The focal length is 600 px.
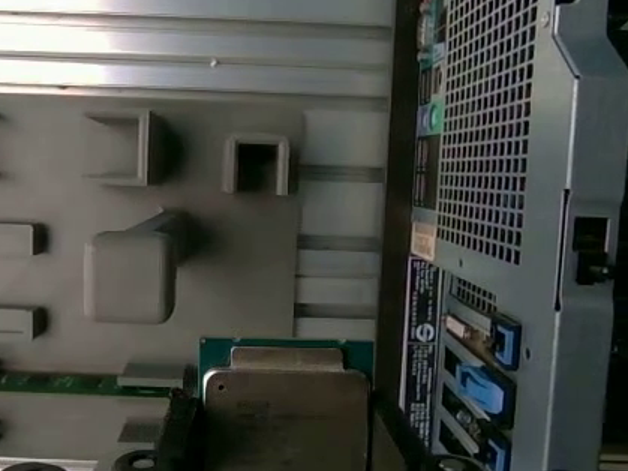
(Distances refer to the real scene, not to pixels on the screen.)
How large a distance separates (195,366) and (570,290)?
21.9 centimetres

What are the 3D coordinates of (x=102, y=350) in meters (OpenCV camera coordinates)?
(-0.121, 0.066, 0.330)

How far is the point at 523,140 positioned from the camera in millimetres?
206

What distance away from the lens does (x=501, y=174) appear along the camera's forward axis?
0.22 metres

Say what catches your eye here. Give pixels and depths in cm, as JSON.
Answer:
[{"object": "cpu", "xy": [285, 440], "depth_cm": 15.3}, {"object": "pedestal", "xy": [131, 275], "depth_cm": 18.9}]

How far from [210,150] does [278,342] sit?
187mm

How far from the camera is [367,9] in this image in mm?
332

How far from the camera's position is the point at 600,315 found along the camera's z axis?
183 mm

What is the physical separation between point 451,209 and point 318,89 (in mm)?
111

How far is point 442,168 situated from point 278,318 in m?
0.12

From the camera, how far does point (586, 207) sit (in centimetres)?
17.9

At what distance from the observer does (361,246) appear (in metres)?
0.35

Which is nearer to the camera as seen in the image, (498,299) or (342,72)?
(498,299)

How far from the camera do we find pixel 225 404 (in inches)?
5.91

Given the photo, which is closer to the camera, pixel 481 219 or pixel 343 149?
pixel 481 219

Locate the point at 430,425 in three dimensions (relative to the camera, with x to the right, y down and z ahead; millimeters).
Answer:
(65, 106, 344)

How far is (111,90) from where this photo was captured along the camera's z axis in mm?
321
